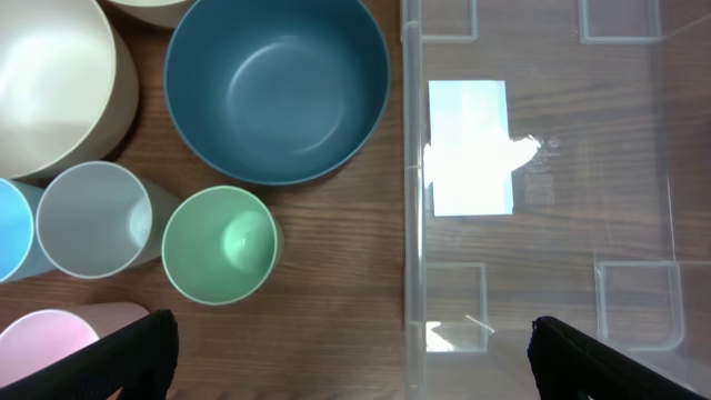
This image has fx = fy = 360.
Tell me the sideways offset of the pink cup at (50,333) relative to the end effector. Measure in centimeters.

left: 22.3

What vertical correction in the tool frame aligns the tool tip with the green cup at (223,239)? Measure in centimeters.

down: 9.5

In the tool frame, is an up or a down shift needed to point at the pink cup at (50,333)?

down

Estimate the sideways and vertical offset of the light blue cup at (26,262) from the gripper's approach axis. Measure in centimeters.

left: 21.8, down: 6.7

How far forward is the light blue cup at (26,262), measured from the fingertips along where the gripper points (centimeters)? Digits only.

12.2

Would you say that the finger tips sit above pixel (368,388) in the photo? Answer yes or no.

yes

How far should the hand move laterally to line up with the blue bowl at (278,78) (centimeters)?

left: 7.3

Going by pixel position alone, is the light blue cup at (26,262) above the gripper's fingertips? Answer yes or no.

yes

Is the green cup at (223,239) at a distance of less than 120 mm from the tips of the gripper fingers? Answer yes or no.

no

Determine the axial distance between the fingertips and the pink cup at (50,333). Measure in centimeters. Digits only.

12.0

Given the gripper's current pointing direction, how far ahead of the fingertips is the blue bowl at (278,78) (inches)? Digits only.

10.9

